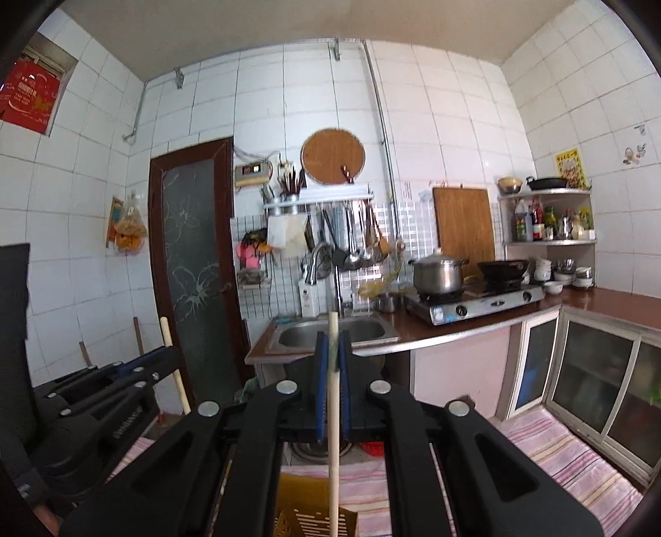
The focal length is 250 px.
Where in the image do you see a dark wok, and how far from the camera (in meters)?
(502,269), 1.081 meters

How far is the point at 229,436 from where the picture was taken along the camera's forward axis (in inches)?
2.40

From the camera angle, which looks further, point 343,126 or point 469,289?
point 343,126

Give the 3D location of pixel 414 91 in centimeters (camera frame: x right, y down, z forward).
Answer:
(57.5, -124.7, 138.1)

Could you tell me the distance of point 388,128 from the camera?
4.554ft

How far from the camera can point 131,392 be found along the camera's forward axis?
8.4cm

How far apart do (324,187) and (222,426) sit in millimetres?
1411

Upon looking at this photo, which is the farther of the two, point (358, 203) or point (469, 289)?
point (358, 203)

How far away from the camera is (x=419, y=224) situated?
1.428m

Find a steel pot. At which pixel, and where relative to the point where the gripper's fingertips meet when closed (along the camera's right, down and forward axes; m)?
[438, 275], offset (0.466, -0.018, 0.916)

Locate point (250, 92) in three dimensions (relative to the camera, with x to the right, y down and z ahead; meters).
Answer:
(-0.541, -1.195, 1.331)

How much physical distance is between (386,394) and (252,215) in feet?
4.727

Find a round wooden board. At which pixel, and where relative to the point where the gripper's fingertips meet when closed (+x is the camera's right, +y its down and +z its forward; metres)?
(333, 156), offset (0.008, -0.700, 1.240)

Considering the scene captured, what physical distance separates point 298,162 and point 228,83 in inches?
34.13

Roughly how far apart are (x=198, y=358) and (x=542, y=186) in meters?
2.522

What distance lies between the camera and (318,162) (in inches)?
53.83

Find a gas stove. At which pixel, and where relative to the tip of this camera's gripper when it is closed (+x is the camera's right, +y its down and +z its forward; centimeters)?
(481, 304), offset (65.4, 10.8, 83.6)

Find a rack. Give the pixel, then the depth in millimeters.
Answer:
[317, 197], 1339 millimeters

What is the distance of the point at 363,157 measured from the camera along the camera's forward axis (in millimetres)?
1379

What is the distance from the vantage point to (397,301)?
4.389 feet

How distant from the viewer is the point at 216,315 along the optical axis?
1.445 metres

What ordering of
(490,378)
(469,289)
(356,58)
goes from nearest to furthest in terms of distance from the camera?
1. (490,378)
2. (469,289)
3. (356,58)
